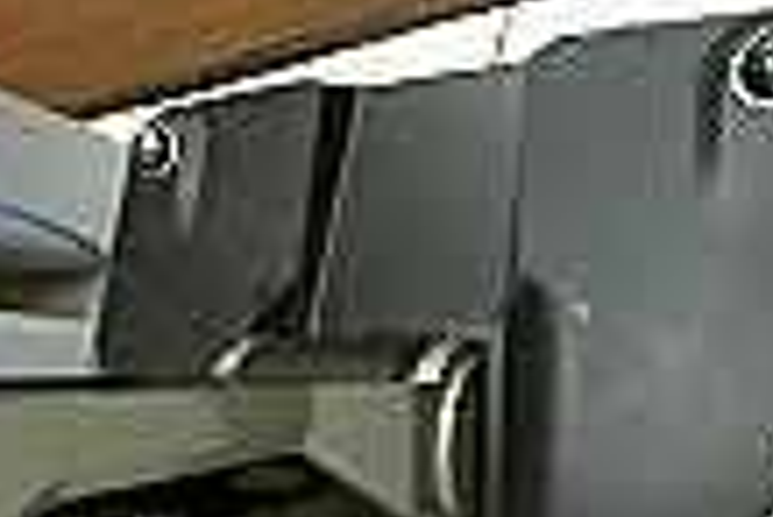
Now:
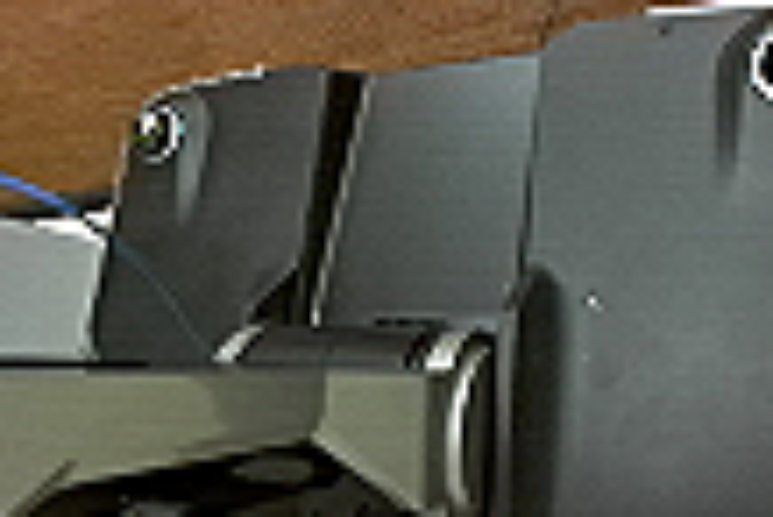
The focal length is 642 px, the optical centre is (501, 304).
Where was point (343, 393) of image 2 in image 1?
[330, 407]
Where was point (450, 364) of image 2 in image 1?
[436, 378]
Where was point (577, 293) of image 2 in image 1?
[564, 301]
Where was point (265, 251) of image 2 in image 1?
[262, 266]
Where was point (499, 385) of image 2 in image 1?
[490, 392]
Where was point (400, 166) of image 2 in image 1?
[393, 178]
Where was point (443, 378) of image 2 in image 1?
[430, 391]
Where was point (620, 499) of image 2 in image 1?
[609, 503]
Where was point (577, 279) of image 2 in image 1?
[564, 287]
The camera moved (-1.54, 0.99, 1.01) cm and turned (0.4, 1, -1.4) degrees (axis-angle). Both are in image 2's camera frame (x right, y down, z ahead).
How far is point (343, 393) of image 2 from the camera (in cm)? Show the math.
Same point in image 1: (330, 407)
Lens distortion: small
Without the rotation = (330, 407) rotated by (-0.4, -1, 1.4) degrees = (315, 408)
Disparity in x = 315 − 343 = -28 px
Pixels from centre = 315 − 501 = -186 px
Depth = (focal length × move right − pixels from centre × move ahead) / disparity = (642 × (-1.54) − (-186) × 1.01) / (-28) = (-988.68 − (-187.86)) / (-28) = -800.82 / (-28) = 28.6 cm
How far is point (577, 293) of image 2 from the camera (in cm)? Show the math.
Same point in image 1: (564, 301)
Lens distortion: small
Without the rotation = (564, 301) rotated by (-0.4, -1, 1.4) degrees = (553, 307)
Disparity in x = 553 − 577 = -24 px
Pixels from centre = 553 − 501 = 52 px
Depth = (focal length × move right − pixels from centre × move ahead) / disparity = (642 × (-1.54) − 52 × 1.01) / (-24) = (-988.68 − 52.52) / (-24) = -1041.2 / (-24) = 43.4 cm
